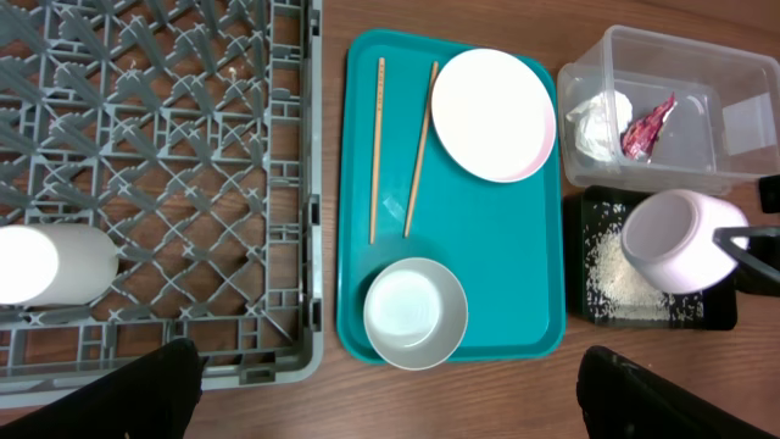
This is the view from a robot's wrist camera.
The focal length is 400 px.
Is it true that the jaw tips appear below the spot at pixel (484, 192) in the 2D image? Yes.
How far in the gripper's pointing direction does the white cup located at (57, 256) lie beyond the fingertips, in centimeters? 18.4 cm.
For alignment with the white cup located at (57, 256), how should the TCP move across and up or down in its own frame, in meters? Left: 0.253 m and down: 0.083 m.
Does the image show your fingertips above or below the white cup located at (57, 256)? Below.
